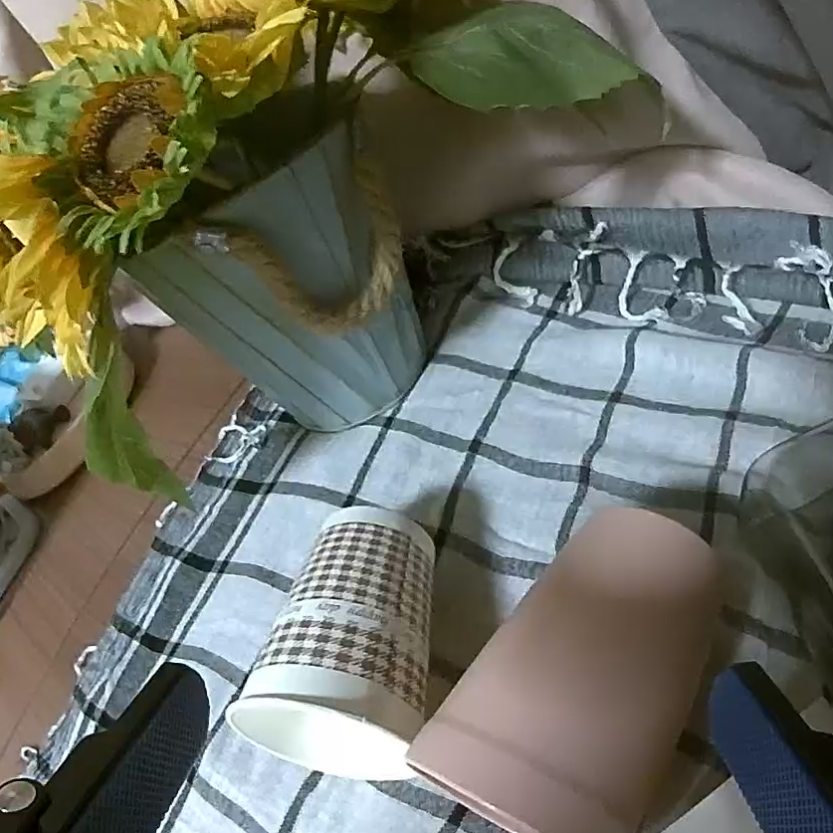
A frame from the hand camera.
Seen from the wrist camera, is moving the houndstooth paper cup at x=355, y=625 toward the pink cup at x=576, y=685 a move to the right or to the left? right
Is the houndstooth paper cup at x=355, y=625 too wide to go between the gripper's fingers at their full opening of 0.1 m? nope
